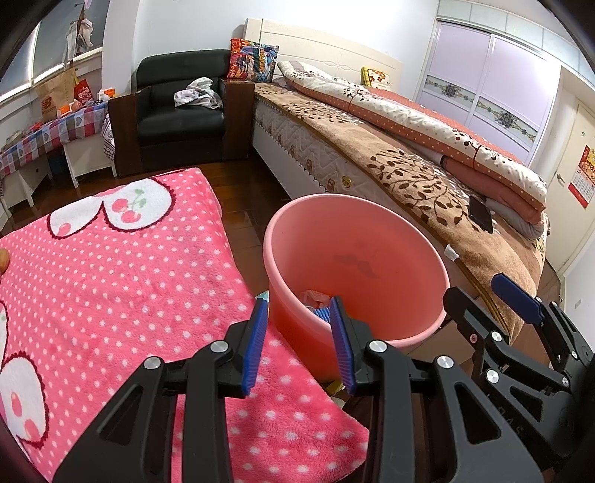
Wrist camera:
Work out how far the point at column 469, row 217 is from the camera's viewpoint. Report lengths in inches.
Somewhere near 16.0 in.
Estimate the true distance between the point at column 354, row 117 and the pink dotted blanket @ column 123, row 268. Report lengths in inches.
I'd say 39.1 in.
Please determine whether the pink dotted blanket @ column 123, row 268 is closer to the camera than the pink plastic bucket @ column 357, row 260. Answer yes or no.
yes
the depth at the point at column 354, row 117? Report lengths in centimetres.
Looks like 87.0 cm.
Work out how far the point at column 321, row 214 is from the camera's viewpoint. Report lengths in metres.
I'd estimate 0.324 m.
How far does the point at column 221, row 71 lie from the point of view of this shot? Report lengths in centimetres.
The point at column 221, row 71 sits about 128.0 cm away.
